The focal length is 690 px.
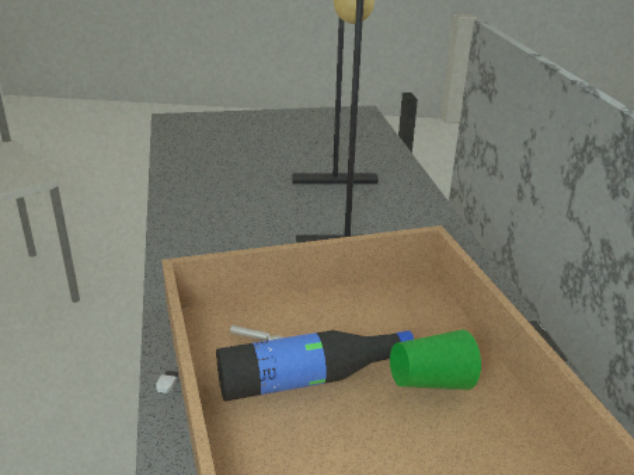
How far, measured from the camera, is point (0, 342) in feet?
7.104

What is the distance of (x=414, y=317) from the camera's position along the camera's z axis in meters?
0.925

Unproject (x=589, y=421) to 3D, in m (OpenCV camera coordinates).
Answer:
(0.277, 0.186, 0.686)

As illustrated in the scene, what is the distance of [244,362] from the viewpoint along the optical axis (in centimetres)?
75.1

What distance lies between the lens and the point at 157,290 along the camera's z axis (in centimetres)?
97.1

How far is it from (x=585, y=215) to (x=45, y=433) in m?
1.468

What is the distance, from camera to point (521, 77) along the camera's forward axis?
142.0 centimetres

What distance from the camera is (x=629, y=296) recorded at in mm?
1103

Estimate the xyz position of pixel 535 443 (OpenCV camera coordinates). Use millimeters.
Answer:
(235, 223, 730)

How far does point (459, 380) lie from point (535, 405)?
99mm

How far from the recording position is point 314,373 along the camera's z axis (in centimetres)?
76.9

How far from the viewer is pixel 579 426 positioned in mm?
704

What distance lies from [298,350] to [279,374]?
34 mm

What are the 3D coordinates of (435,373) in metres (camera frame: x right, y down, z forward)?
(0.131, 0.150, 0.752)

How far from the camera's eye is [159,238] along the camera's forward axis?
109.7cm
